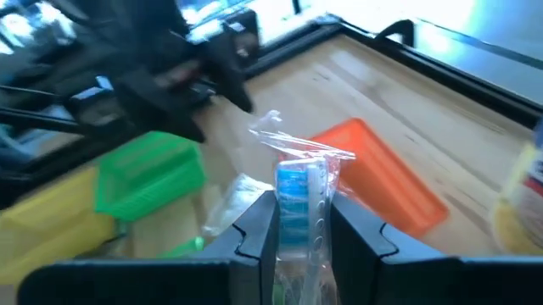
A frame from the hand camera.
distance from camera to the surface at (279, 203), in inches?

3.6 inches

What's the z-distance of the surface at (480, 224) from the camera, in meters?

0.264 meters

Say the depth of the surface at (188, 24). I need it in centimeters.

24.4 centimeters

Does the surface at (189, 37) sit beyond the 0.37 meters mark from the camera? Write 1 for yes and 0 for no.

0

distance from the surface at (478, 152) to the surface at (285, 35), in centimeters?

45.3 centimeters

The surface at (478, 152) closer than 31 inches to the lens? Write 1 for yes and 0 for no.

1

